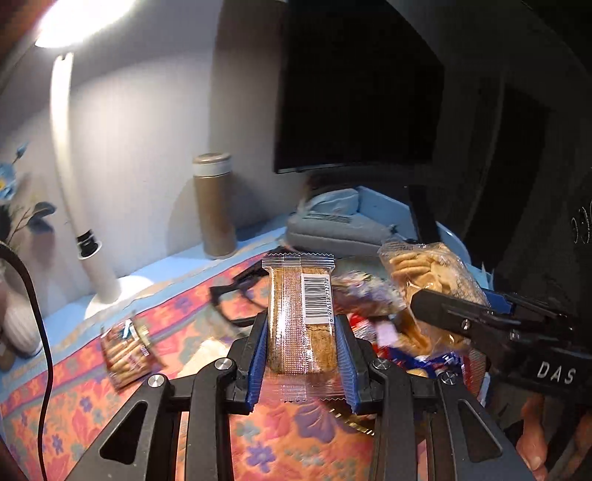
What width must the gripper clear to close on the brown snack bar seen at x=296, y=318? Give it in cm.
3 cm.
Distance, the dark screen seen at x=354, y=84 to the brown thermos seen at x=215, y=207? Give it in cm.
39 cm.
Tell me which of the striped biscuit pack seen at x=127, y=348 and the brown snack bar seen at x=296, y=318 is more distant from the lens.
The striped biscuit pack.
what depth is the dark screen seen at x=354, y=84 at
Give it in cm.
37 cm.
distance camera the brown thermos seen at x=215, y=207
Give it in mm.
373 mm.
